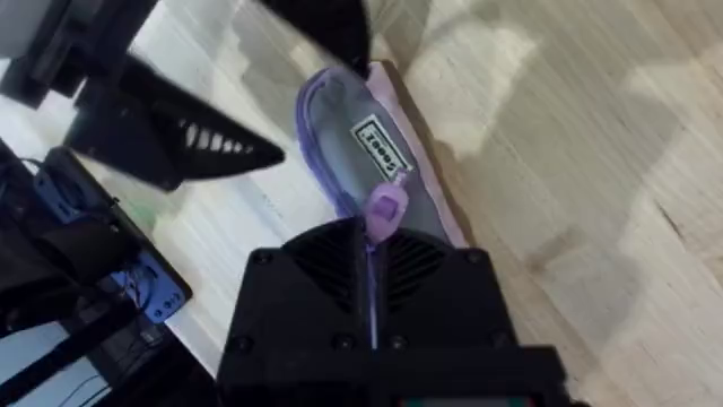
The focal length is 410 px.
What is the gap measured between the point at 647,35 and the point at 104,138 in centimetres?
28.4

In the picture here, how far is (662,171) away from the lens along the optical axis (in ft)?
0.81

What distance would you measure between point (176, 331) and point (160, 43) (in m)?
0.30

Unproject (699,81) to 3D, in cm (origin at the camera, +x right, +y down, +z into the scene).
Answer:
(18.4, -6.4, 22.7)

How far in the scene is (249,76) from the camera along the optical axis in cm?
32.0

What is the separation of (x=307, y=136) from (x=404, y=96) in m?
0.09

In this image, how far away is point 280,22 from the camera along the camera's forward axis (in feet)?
0.97

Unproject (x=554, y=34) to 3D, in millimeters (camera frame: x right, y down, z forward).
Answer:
(111, -96, 243)

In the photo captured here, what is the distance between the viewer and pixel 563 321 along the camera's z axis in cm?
30.0

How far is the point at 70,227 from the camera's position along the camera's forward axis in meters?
0.39

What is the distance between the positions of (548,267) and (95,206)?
1.375ft

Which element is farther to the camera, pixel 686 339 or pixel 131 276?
pixel 131 276

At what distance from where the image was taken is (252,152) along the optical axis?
0.22 meters

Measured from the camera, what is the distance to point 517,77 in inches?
10.13

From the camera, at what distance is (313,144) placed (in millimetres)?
220

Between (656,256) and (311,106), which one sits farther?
(656,256)

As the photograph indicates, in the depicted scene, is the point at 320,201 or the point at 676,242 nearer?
the point at 676,242

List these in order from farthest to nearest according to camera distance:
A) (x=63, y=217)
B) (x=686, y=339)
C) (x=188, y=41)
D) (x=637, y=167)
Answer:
(x=63, y=217)
(x=188, y=41)
(x=686, y=339)
(x=637, y=167)

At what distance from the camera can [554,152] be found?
0.27 meters

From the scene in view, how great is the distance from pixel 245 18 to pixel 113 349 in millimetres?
2293

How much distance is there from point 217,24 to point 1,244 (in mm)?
251

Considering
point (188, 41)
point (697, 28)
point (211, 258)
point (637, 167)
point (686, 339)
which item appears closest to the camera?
point (697, 28)

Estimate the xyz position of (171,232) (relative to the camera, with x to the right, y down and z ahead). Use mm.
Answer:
(-192, 34, 406)
